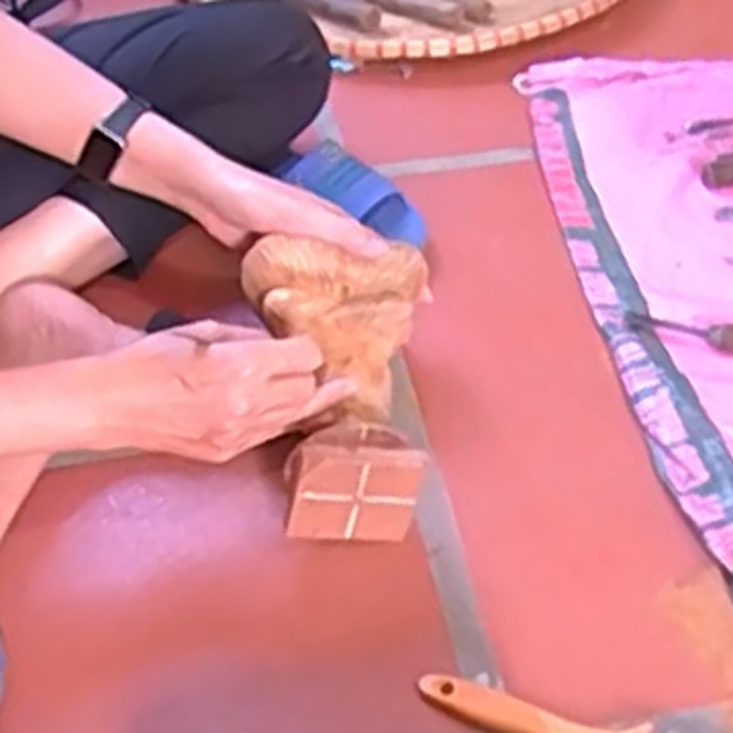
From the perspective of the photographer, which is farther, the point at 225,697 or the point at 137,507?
the point at 137,507

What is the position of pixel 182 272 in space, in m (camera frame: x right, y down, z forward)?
(-0.136, -0.070, 0.895)

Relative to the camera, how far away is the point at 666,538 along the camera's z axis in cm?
73.0

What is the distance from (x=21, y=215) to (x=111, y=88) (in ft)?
0.382

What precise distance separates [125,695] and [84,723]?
0.084ft

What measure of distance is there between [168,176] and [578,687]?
1.320 feet

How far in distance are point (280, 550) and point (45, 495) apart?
0.500ft

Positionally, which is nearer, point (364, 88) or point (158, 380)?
point (158, 380)

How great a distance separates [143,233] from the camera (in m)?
0.876

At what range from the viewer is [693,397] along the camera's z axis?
0.789 m

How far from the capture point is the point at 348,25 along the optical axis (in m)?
1.116

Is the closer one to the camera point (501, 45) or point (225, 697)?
point (225, 697)

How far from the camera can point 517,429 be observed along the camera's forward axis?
797 millimetres

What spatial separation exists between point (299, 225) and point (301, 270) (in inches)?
1.13

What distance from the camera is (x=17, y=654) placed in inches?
26.85

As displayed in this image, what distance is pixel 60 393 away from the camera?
659 millimetres

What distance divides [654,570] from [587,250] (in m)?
0.279

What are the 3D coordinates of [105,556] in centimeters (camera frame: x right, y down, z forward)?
(-15.6, 11.2, 72.9)

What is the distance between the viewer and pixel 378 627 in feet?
2.257

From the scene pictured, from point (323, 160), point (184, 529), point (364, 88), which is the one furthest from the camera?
point (364, 88)

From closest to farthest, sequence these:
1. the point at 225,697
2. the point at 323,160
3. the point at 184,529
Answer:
the point at 225,697 → the point at 184,529 → the point at 323,160

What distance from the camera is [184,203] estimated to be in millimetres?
797

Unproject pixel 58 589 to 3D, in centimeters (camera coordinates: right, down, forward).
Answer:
(-17.9, 12.9, 71.3)
